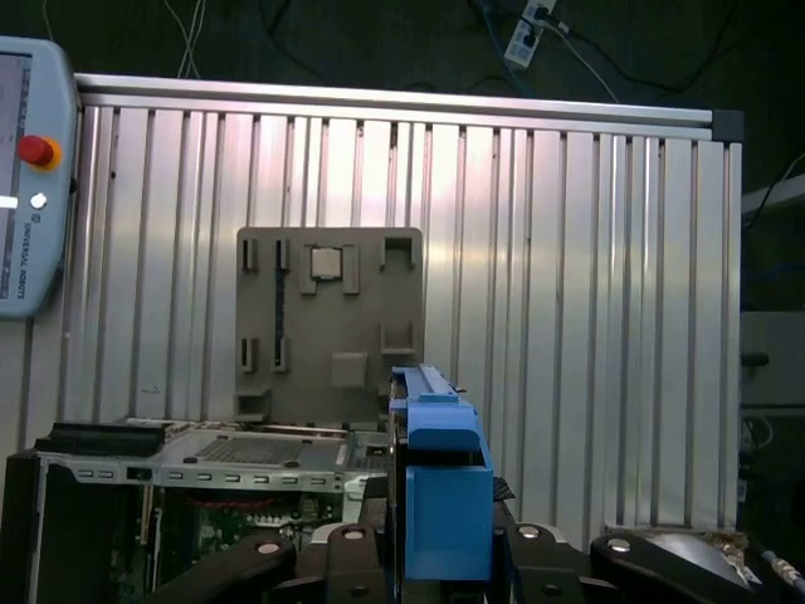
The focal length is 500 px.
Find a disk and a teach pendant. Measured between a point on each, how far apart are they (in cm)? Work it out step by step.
Disk: at (440, 491), depth: about 12.0 cm
Teach pendant: at (25, 176), depth: about 52.2 cm
Difference across the image: about 44.5 cm
Depth difference = 52.2 - 12.0 = 40.2 cm
Straight-line distance = sqrt(difference across the image^2 + depth difference^2) = sqrt(44.5^2 + 40.2^2) = 60.0 cm
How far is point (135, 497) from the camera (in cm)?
52.7
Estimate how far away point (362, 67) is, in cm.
143.4
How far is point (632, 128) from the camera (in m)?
0.588
